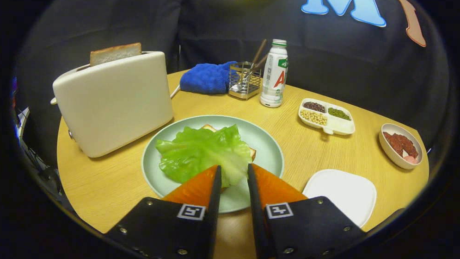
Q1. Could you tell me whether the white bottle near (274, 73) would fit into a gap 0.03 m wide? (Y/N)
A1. N

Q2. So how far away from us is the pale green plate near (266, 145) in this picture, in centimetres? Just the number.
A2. 24.3

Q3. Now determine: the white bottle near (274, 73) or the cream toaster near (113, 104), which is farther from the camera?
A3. white bottle

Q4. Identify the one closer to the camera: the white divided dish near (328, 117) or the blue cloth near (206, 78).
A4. white divided dish

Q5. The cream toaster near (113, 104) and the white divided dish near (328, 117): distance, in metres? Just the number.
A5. 0.464

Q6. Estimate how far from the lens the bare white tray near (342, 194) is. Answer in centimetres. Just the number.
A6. 14.3

